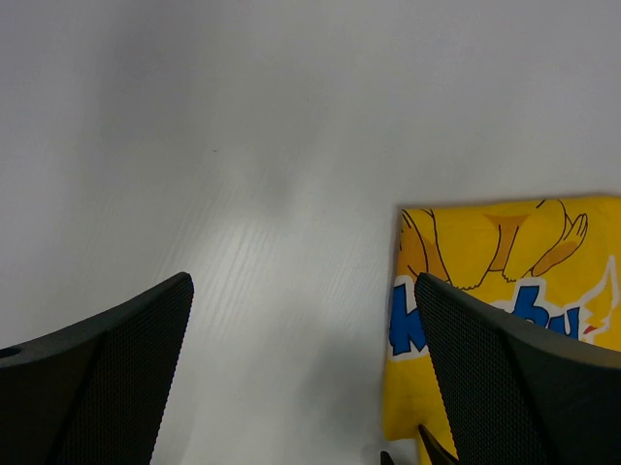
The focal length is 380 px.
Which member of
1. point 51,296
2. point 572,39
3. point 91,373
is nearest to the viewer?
point 91,373

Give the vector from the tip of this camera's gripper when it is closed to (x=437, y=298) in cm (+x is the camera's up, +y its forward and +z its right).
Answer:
(-0.3, -2.3, 4.5)

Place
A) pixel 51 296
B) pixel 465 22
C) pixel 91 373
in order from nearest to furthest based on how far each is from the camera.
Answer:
pixel 91 373 → pixel 51 296 → pixel 465 22

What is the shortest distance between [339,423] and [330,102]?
0.30m

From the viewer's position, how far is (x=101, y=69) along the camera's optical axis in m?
0.26

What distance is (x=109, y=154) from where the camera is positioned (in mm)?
273

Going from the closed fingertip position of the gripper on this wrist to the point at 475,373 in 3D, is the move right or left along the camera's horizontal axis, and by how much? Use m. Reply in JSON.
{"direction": "right", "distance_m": 0.046}

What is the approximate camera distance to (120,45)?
10.23 inches

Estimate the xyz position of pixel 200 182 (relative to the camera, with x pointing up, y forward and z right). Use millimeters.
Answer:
(40, 293, -85)

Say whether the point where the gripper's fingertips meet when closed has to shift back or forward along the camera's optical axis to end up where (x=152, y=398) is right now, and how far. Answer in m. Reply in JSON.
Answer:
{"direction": "back", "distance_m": 0.039}

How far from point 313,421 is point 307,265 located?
160 mm

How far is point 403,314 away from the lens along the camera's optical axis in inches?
13.96

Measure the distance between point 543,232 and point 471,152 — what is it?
0.359 feet

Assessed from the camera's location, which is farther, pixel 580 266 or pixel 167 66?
pixel 580 266

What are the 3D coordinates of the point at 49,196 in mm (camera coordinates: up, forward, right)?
(28, 270, -188)

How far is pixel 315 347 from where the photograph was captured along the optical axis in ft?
1.15

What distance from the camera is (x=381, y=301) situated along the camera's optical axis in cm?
35.4

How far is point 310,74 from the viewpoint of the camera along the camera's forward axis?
29.3 centimetres

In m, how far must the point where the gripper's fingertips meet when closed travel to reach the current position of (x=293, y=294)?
0.19

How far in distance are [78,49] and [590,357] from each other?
1.037 ft

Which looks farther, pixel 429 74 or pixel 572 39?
pixel 572 39

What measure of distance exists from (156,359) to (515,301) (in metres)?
0.37

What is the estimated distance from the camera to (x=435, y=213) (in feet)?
1.12

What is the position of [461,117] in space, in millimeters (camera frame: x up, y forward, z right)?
(102, 332, 131)

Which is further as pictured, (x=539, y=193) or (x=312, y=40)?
(x=539, y=193)

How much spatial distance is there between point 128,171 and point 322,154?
148 mm

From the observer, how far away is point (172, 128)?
0.28 m
